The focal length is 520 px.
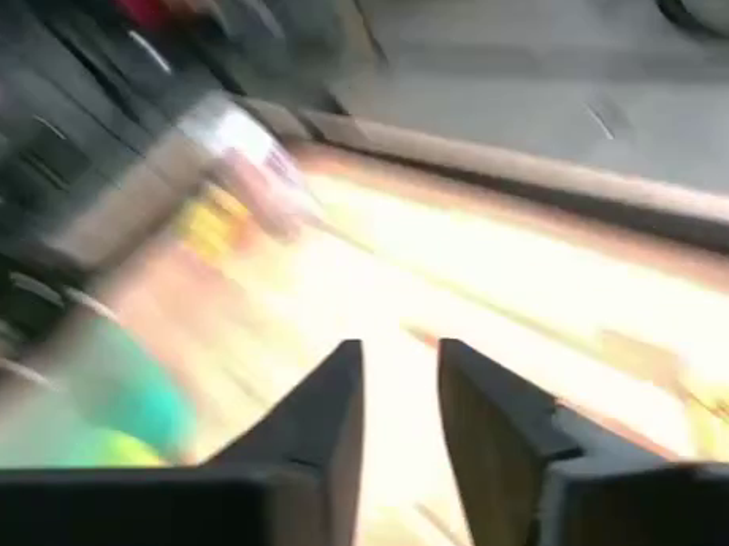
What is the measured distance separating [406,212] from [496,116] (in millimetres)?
1563

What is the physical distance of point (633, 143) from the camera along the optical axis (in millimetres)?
1516

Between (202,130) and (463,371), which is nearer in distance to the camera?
(463,371)

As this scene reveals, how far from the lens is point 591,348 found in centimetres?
30.8

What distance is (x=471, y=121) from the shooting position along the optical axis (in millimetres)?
1908

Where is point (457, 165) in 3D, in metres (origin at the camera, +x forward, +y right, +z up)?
(0.443, 0.080, 0.093)

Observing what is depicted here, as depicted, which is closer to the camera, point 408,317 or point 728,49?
point 408,317

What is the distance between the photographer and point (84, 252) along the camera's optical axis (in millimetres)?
651

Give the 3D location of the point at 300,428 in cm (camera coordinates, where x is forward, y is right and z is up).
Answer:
(6.7, -0.8, -2.0)

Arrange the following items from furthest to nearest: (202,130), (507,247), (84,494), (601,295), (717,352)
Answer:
1. (202,130)
2. (507,247)
3. (601,295)
4. (717,352)
5. (84,494)

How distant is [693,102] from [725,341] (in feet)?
5.118

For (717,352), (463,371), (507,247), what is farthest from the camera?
(507,247)

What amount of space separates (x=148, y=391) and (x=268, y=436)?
16.84 inches

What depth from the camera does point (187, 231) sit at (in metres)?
0.586

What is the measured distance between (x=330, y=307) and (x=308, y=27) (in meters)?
3.059

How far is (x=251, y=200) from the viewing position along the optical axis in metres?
0.498

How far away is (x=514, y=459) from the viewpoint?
0.067 metres

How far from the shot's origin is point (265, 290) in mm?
469

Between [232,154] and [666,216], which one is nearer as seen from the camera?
[666,216]

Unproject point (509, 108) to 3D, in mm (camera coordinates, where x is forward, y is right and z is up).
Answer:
(1858, 523, 595)

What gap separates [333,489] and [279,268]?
1.390ft

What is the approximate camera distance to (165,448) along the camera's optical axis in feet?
1.332

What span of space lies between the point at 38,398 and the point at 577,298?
518 mm
